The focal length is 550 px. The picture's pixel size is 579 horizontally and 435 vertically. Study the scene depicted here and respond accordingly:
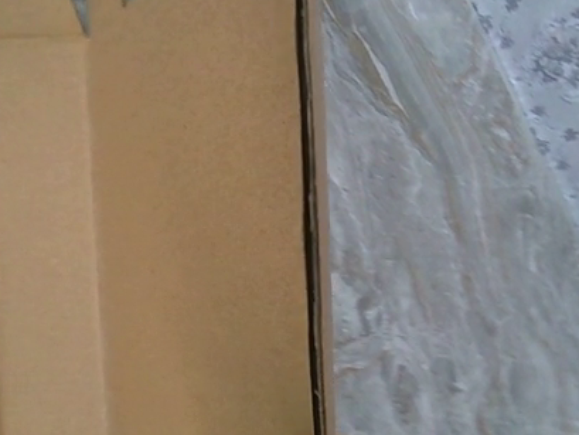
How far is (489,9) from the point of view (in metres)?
0.445

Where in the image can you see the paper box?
(121, 271)

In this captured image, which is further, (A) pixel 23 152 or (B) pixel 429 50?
(B) pixel 429 50

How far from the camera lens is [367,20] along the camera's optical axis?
0.378m

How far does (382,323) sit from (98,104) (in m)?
0.215

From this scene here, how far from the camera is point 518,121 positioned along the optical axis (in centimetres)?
44.4

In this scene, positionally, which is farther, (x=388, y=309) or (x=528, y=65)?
(x=528, y=65)

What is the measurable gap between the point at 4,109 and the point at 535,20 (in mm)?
369

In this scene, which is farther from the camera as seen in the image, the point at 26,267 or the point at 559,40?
the point at 559,40

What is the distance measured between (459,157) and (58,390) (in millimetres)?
303

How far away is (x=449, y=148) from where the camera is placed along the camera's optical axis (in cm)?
40.3

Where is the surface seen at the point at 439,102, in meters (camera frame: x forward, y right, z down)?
(0.402, 0.109, -0.083)

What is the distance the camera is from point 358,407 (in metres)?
0.344

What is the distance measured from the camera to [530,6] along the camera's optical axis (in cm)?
41.9

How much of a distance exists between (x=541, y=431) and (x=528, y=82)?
0.936 ft

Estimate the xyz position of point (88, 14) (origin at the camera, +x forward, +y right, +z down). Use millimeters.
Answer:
(266, -92, -93)

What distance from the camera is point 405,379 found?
363mm

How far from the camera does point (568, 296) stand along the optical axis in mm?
452
